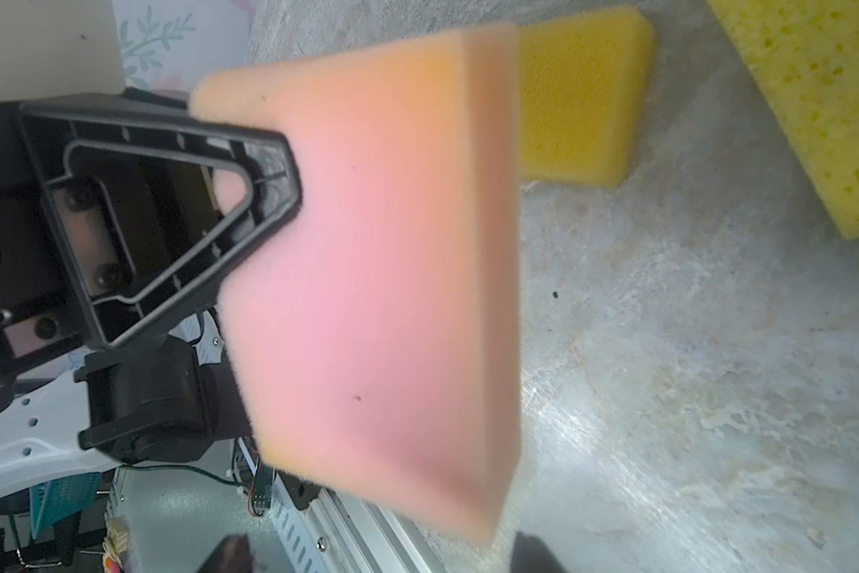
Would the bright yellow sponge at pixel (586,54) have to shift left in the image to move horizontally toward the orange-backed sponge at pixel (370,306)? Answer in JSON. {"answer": "yes"}
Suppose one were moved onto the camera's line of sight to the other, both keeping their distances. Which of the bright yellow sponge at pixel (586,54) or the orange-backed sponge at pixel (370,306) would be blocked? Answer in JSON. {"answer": "the bright yellow sponge"}
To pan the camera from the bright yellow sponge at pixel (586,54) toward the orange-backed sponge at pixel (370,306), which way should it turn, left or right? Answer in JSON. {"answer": "left"}
